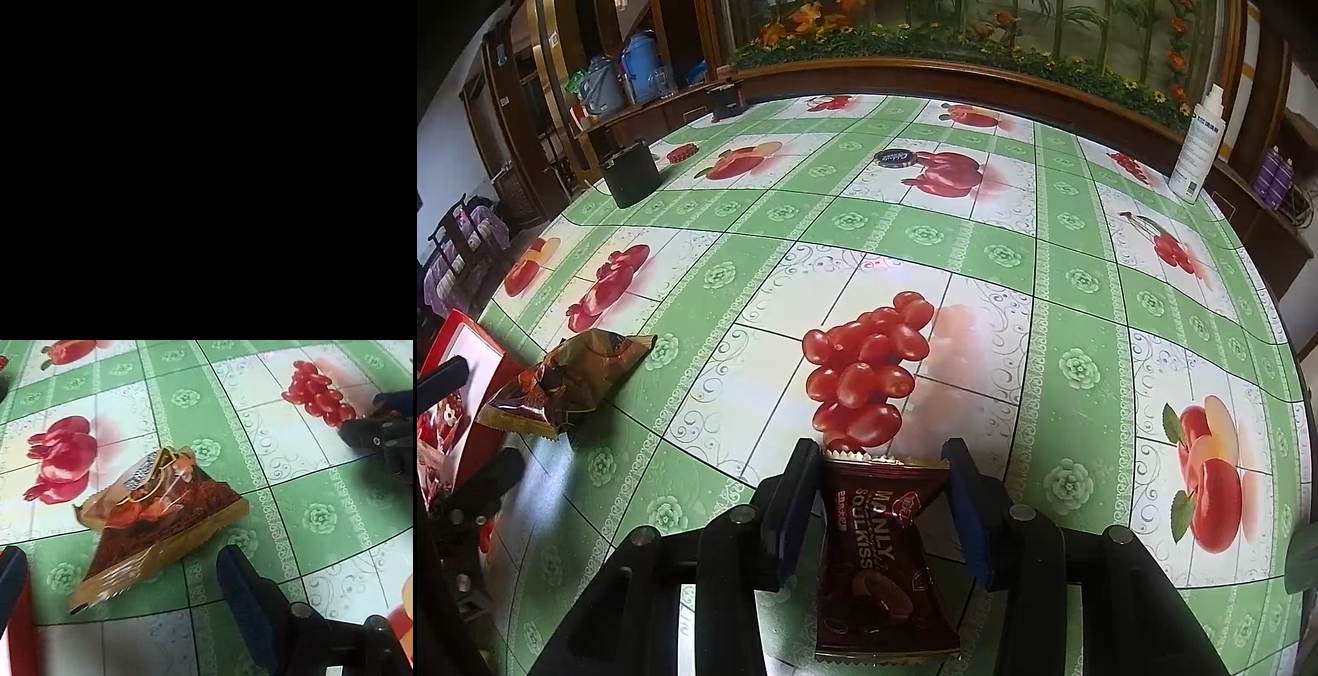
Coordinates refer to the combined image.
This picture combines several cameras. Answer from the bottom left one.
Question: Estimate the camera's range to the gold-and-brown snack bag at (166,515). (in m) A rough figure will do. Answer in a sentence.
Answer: In this image, the depth of the gold-and-brown snack bag at (166,515) is roughly 0.13 meters.

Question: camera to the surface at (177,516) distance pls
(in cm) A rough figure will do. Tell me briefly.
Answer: The depth of the surface at (177,516) is 13 centimeters.

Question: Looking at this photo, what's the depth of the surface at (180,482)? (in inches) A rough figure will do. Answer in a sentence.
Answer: The camera sees the surface at (180,482) at a depth of 5 inches.

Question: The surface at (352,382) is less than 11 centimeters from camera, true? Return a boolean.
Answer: False

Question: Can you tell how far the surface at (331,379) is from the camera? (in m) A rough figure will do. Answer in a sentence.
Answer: Seen from the camera, the surface at (331,379) lies at a depth of 0.23 meters.

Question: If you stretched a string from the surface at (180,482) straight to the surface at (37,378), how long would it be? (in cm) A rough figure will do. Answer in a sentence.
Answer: The estimated distance from the surface at (37,378) to the surface at (180,482) is 25 centimeters.

